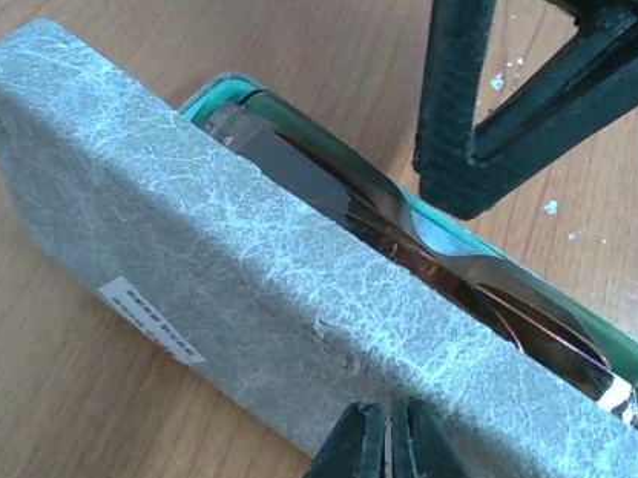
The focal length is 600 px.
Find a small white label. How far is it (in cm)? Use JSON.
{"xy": [117, 291], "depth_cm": 13.4}
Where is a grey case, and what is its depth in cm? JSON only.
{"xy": [259, 294], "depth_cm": 9.8}
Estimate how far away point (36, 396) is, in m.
0.154
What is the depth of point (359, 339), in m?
0.093
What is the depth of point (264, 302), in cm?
9.9
